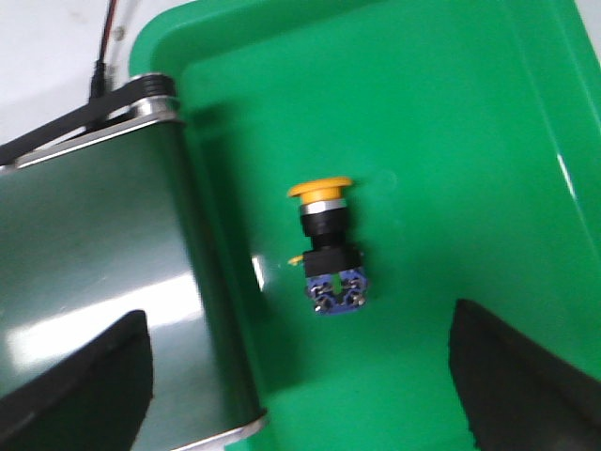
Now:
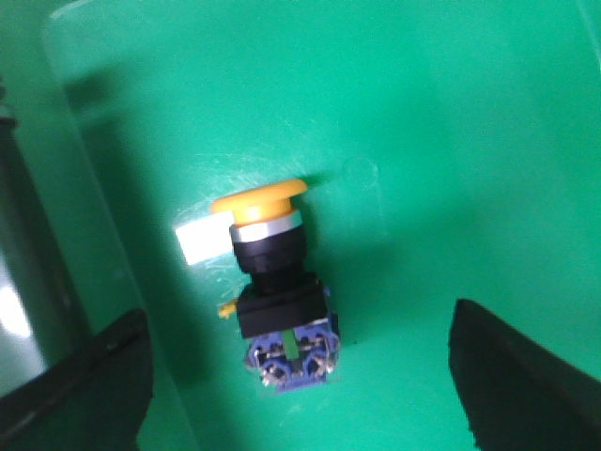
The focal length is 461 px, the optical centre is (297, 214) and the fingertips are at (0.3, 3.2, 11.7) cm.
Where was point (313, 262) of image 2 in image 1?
[352, 238]
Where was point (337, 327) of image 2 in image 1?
[366, 278]
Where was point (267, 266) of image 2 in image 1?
[323, 229]
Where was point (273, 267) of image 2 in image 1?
[328, 230]
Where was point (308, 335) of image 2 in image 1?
[348, 278]
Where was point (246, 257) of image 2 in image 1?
[310, 223]
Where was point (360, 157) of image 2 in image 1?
[385, 169]
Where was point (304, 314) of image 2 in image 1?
[347, 262]
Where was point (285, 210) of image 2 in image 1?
[336, 196]
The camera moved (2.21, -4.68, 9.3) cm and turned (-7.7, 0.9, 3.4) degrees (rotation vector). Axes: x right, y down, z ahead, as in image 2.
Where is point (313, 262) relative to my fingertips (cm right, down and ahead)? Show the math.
Match in image 1: (352, 238)
Lens distortion: small
Corrected for the turn = (352, 238) rotated by (7.7, -0.9, -3.4) degrees = (344, 173)
Parallax in y = 173 - 262 = -89 px
Pixels from centre = 173 - 214 = -41 px
Depth = (focal length * move down - pixels from centre * move ahead) / parallax = (461 * (-4.68) - (-41) * 9.3) / (-89) = (-2157.48 - (-381.3)) / (-89) = -1776.18 / (-89) = 20.0 cm
Right of the camera = (x - centre x) * depth / focal length = (313 - 297) * 20.0 / 461 = 0.7 cm
Down from the camera = (y - centre y) * depth / focal length = (262 - 214) * 20.0 / 461 = 2.1 cm
From the fingertips = (right, down, depth) - fingertips = (0.7, 2.1, 20.0) - (0.3, 3.2, 11.7) = (0.4, -1.1, 8.3) cm
Between the fingers? no
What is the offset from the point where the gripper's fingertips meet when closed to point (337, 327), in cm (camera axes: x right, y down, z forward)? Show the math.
Match in image 1: (366, 278)
Lens distortion: small
Corrected for the turn = (366, 278) rotated by (7.7, -0.9, -3.4) degrees = (360, 212)
Parallax in y = 212 - 327 = -115 px
Pixels from centre = 212 - 214 = -2 px
Depth = (focal length * move down - pixels from centre * move ahead) / parallax = (461 * (-4.68) - (-2) * 9.3) / (-115) = (-2157.48 - (-18.6)) / (-115) = -2138.88 / (-115) = 18.6 cm
Right of the camera = (x - centre x) * depth / focal length = (337 - 297) * 18.6 / 461 = 1.6 cm
Down from the camera = (y - centre y) * depth / focal length = (327 - 214) * 18.6 / 461 = 4.6 cm
From the fingertips = (right, down, depth) - fingertips = (1.6, 4.6, 18.6) - (0.3, 3.2, 11.7) = (1.3, 1.4, 6.9) cm
Between the fingers? no
